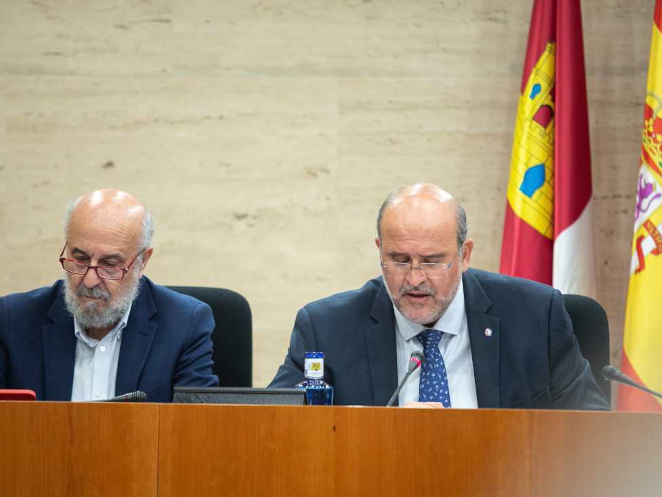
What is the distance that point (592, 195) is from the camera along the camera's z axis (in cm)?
785

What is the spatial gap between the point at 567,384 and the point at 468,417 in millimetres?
2126

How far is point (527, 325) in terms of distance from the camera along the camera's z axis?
17.6 ft

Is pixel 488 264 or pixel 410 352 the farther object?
pixel 488 264

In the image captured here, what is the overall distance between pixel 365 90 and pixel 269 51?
496 millimetres

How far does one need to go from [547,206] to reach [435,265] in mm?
2490

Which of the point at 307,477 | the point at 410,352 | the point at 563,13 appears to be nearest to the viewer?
the point at 307,477

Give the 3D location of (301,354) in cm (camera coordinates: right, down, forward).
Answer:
(-9, 33, 536)

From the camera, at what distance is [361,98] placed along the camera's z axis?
828 centimetres

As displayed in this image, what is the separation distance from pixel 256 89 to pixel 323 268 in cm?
91

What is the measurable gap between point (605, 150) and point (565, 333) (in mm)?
2989

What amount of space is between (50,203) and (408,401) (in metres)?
3.56

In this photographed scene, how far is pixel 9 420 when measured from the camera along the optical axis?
10.7 feet

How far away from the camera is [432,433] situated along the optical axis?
125 inches

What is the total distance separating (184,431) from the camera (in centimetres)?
323

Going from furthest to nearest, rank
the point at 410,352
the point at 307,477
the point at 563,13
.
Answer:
the point at 563,13
the point at 410,352
the point at 307,477

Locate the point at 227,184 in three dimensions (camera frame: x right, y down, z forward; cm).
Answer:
(-49, -30, 825)

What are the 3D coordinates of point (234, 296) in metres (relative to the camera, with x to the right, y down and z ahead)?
(-0.34, 0.17, 6.17)

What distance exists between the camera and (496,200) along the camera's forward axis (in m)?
8.24

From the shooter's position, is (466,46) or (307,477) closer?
(307,477)

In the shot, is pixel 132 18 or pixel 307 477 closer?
pixel 307 477

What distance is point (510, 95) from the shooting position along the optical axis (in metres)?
8.25

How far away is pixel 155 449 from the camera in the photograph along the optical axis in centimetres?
323
